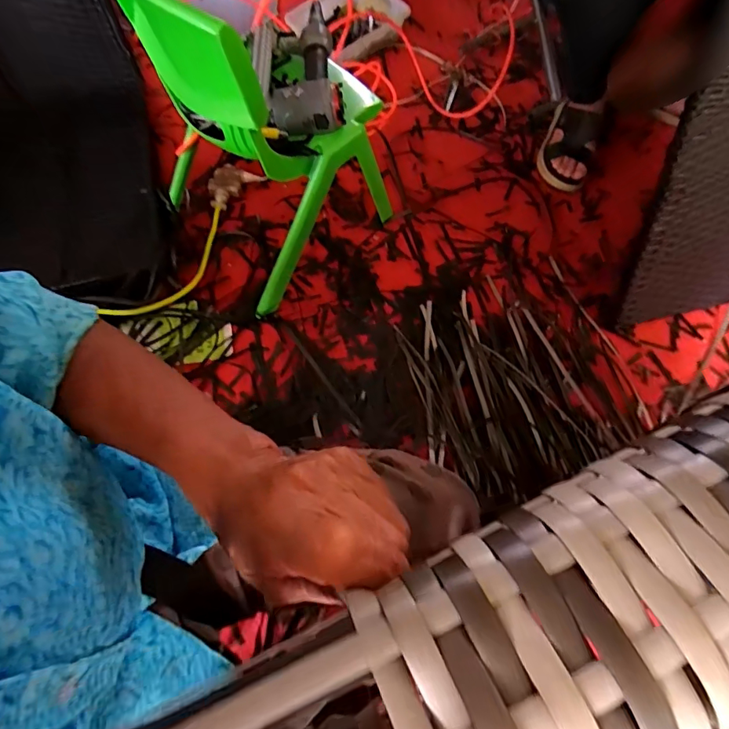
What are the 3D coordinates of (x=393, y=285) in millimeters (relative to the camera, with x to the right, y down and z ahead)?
(57, -163, 959)

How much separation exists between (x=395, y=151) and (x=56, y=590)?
106.0 centimetres

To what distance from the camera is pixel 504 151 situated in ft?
3.609

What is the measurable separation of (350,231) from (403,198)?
0.145 metres

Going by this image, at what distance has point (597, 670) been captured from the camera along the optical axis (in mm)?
126

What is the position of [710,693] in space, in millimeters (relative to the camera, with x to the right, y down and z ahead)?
(86, 81, 126)

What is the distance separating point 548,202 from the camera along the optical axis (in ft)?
3.466

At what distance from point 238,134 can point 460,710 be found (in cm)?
68.5

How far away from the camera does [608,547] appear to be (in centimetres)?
14.0

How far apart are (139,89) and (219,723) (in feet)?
4.637

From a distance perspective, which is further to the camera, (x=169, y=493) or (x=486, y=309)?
(x=486, y=309)

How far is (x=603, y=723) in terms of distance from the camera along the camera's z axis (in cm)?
12.3

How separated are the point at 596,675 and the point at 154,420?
236mm

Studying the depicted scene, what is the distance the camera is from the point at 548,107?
1135mm

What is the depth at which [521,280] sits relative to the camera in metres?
0.981

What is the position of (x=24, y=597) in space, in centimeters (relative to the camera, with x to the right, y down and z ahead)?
(-15.5, 10.6, 21.5)

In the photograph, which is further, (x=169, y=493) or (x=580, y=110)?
(x=580, y=110)

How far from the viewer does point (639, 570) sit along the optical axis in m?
0.136

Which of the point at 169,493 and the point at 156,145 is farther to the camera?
the point at 156,145

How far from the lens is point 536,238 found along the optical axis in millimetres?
1030

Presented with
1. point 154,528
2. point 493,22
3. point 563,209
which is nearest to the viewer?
point 154,528

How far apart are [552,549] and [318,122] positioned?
2.330 feet

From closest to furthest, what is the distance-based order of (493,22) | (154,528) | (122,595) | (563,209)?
(122,595)
(154,528)
(563,209)
(493,22)
